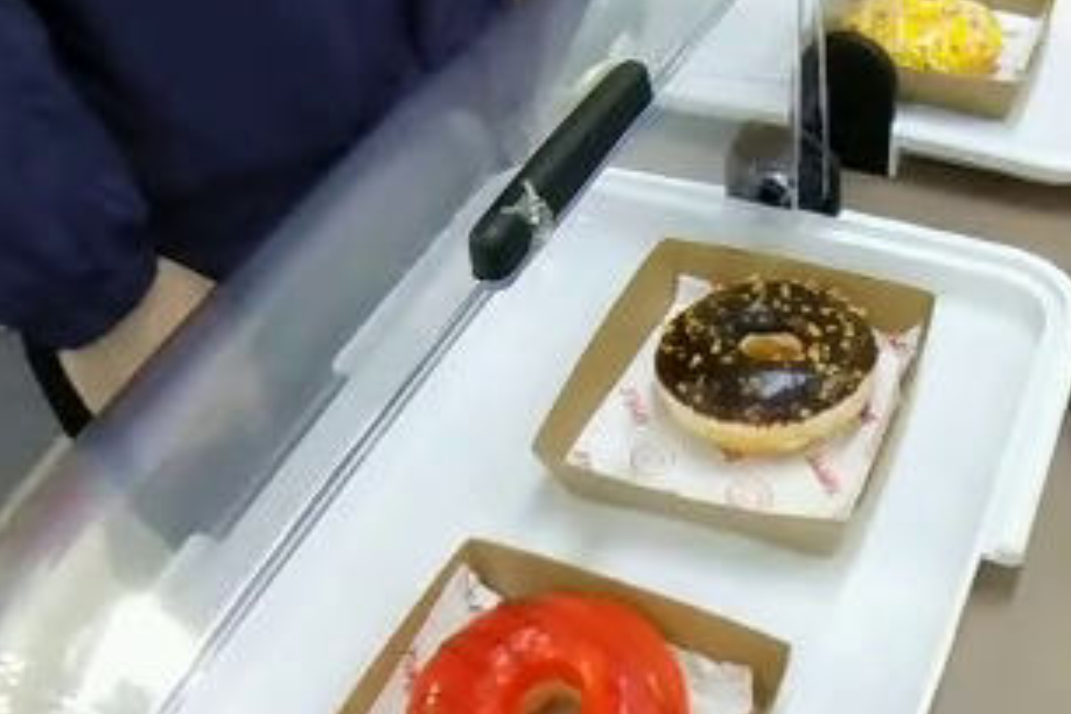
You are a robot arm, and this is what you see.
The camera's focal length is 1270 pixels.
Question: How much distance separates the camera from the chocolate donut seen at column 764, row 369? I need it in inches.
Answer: 20.8 in.

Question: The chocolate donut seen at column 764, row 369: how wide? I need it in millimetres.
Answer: 92 mm.

